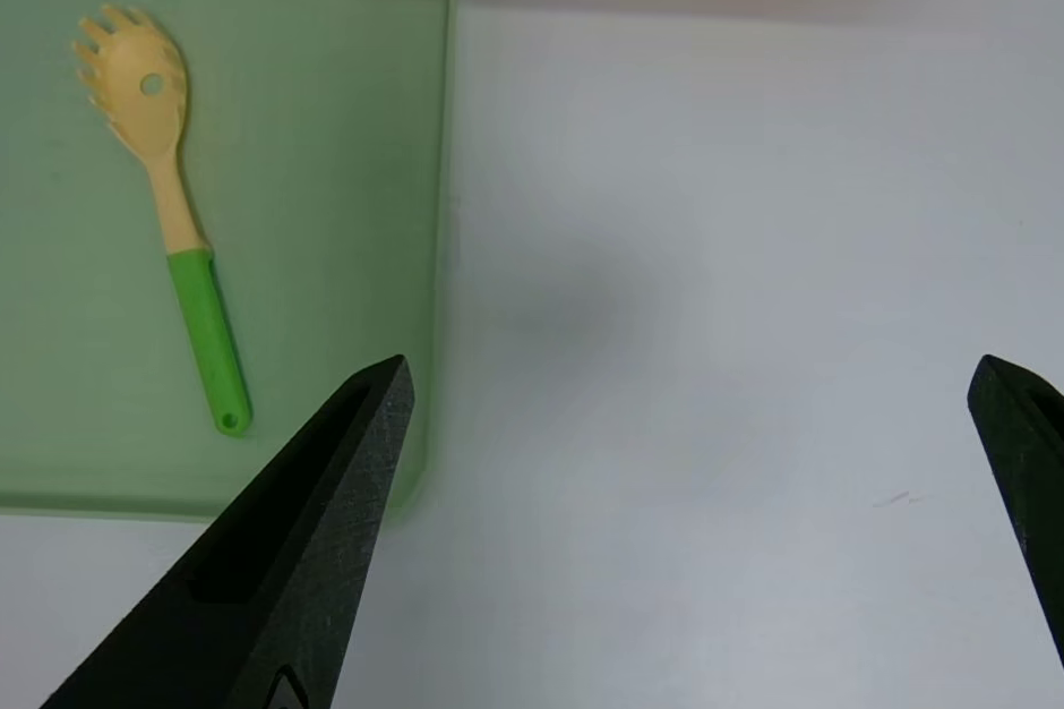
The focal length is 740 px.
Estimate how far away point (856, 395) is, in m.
0.318
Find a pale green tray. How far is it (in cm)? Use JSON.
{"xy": [53, 420], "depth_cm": 30.6}
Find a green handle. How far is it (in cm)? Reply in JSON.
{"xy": [189, 264], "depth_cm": 29.6}
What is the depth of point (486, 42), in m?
0.318
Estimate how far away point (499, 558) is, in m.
0.312
